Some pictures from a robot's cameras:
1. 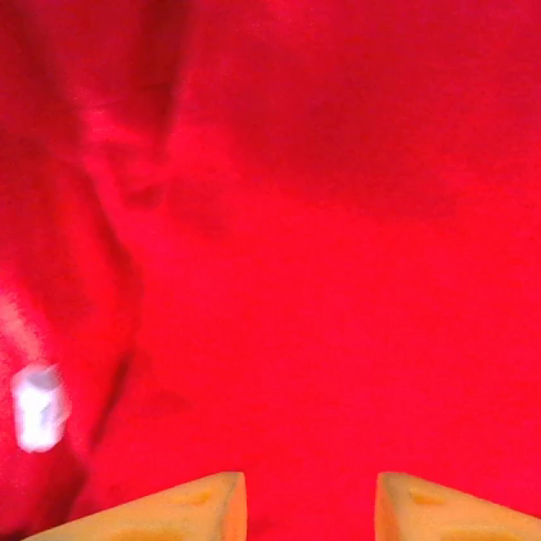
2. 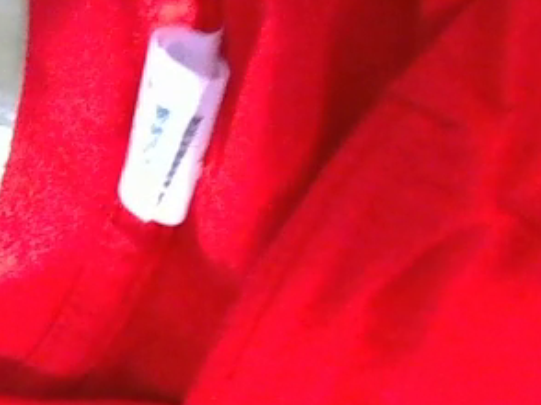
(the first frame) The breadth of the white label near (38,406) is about 1.6 cm.
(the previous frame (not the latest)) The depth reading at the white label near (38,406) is 15.1 cm.
